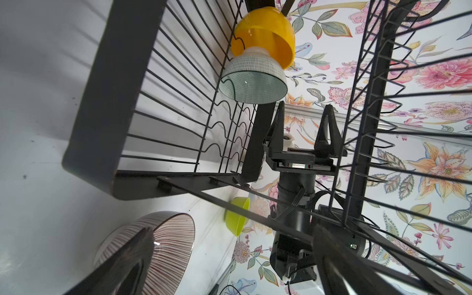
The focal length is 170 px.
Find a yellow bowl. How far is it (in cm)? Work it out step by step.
Position in the image: (258, 26)
Endpoints: (243, 18), (294, 47)
Span in pixels = √((294 - 243)² + (47 - 18)²) = 59 px
Actual span ≈ 8.7 cm
Distance = focal length × actual span / span in pixels = 170 × 8.7 / 59 = 25.1 cm
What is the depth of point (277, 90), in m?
0.286
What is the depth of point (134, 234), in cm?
14.0
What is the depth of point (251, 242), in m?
0.805
